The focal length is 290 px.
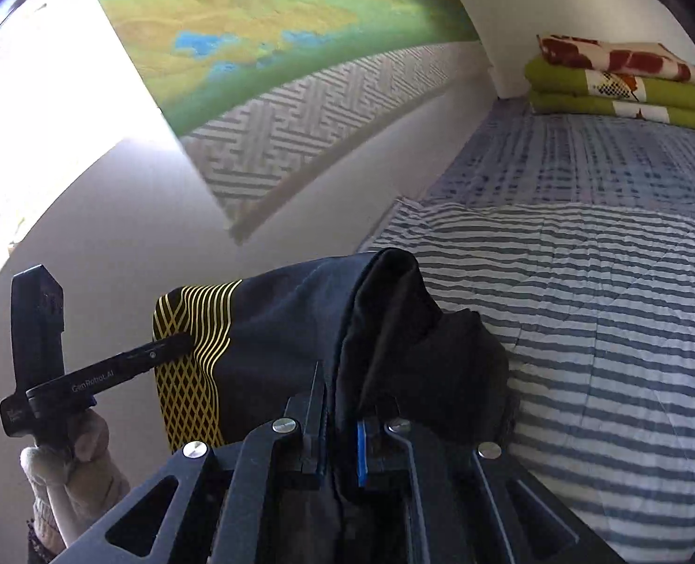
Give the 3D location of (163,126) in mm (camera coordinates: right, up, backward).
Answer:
(-234, 204, -278)

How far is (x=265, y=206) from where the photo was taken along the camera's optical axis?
1.285ft

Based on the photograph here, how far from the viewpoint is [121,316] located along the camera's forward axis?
0.31 meters

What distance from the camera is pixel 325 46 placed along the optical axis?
398 millimetres

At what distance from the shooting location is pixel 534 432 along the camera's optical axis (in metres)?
0.19

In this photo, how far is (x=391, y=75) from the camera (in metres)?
0.52

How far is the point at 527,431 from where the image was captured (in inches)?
7.64

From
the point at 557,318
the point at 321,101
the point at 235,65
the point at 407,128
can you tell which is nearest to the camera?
the point at 557,318

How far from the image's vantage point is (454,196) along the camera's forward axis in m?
0.58

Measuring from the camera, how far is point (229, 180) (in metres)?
0.34

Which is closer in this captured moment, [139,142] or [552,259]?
[139,142]

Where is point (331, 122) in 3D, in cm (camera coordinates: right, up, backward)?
(-2.6, 26.8, -43.2)

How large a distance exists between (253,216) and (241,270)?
79mm

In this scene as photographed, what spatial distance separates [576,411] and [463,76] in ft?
3.51

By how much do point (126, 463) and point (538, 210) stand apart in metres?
0.81

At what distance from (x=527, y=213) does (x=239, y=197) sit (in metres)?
0.45

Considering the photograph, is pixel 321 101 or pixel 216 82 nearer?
pixel 216 82
